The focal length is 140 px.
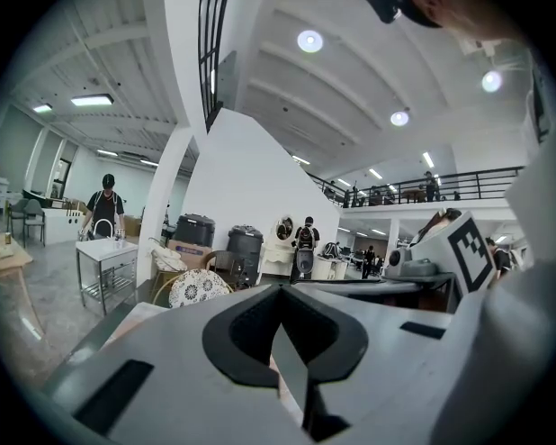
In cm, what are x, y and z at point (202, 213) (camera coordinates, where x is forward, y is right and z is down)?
(242.0, -144.5, -16.2)

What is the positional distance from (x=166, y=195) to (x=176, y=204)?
3.518 m

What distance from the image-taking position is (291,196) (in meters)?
3.144

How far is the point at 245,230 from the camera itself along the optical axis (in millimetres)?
2106

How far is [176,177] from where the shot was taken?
4250 millimetres

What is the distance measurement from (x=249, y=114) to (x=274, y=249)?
5.970 metres

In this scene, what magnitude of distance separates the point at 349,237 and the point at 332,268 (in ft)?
20.091

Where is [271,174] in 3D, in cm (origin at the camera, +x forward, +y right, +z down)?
(293.8, -15.0, -107.9)

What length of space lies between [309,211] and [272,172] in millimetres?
1318

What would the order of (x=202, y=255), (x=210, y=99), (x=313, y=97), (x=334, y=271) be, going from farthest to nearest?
(x=313, y=97) > (x=334, y=271) > (x=210, y=99) > (x=202, y=255)

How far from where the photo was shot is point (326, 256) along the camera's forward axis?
3.182 meters

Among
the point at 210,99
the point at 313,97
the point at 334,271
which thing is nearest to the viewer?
the point at 210,99

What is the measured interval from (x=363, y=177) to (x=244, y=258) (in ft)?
26.769

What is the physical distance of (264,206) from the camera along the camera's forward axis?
9.465ft

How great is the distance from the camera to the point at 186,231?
1726mm

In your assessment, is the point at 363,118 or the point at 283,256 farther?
the point at 363,118

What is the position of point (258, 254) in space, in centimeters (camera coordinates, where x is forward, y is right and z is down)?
(221.6, -32.0, 53.3)

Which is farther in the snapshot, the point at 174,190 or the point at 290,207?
the point at 174,190

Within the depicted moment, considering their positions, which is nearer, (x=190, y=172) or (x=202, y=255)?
(x=202, y=255)

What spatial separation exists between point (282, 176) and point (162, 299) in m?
3.110

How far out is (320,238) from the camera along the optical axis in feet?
11.420

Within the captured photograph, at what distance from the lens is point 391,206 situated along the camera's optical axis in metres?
3.675

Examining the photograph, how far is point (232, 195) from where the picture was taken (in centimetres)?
263.0
